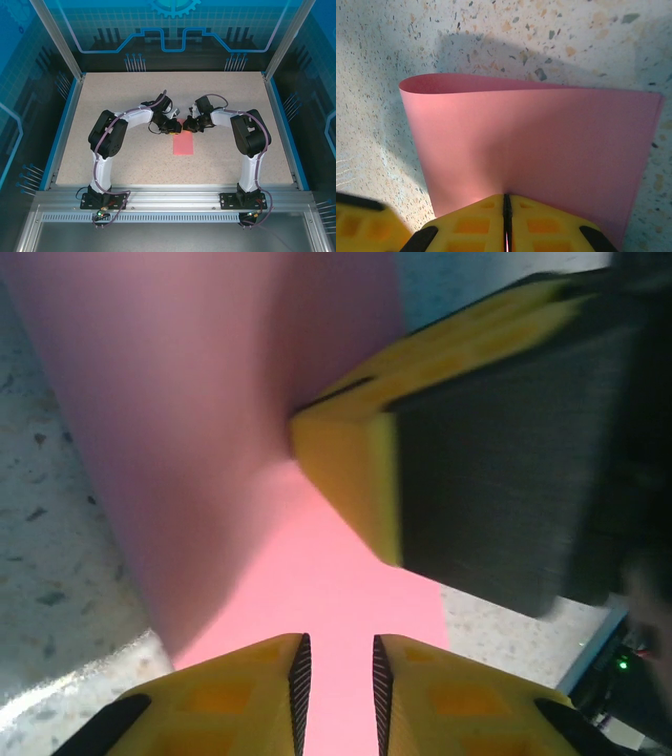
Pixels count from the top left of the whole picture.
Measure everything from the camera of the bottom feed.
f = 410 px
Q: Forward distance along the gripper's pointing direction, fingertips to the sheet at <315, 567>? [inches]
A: about 1.3 inches
